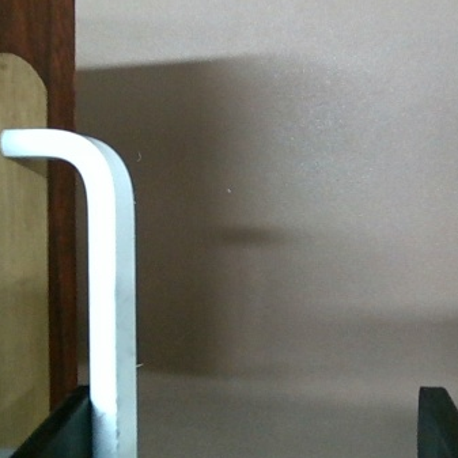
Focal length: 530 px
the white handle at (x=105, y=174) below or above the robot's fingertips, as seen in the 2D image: above
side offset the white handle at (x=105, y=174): left: 3.9 centimetres
